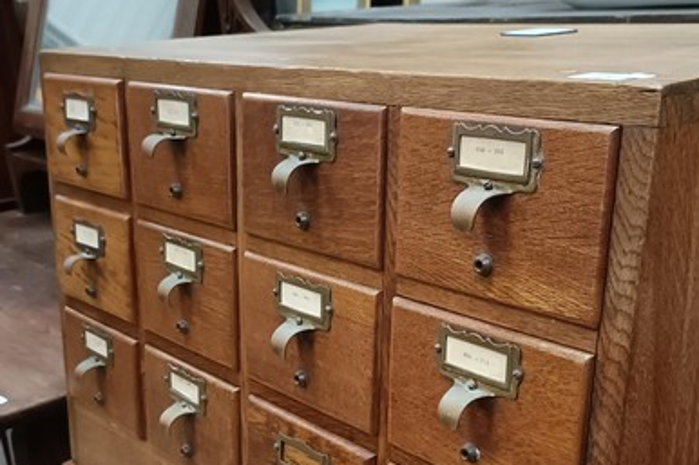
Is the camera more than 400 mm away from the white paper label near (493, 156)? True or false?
True
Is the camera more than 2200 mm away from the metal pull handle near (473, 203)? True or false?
False
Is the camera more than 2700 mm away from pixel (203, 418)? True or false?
False
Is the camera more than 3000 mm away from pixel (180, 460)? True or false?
False
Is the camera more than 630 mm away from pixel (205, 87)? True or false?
True
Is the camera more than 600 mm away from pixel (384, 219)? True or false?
True
